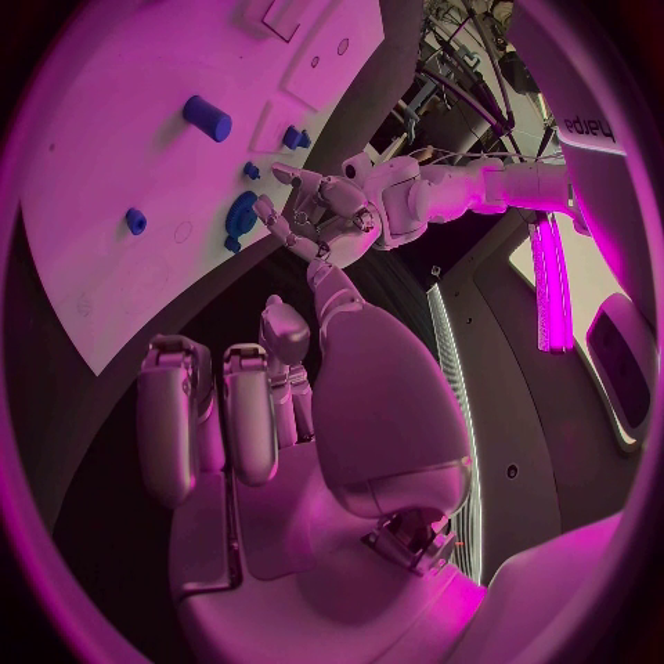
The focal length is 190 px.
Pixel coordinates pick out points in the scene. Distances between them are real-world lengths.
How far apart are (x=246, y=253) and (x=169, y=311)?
0.19 metres

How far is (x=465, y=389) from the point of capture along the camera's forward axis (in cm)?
157.2

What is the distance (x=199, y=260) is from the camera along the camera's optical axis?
222 mm

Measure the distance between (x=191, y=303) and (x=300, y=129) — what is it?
283 mm

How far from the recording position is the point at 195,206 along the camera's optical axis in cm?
15.5

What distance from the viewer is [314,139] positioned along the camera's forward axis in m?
0.27

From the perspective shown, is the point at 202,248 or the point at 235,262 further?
the point at 235,262

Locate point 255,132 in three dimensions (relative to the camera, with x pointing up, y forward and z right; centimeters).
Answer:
(17.8, 15.3, -8.0)

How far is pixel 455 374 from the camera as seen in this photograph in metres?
1.76

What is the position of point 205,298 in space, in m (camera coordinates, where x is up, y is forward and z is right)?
(0.050, 0.303, -0.227)

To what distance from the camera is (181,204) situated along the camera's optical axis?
0.14m

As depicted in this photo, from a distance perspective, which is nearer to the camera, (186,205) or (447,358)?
(186,205)

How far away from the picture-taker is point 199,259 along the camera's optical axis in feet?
0.72

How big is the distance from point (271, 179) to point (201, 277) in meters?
0.17

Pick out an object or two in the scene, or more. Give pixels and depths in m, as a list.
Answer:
- disc (242,213): 0.229 m

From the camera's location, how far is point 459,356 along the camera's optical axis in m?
1.81

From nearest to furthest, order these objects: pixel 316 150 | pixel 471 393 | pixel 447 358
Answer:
pixel 316 150, pixel 471 393, pixel 447 358

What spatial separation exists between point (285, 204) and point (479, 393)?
6.603 feet
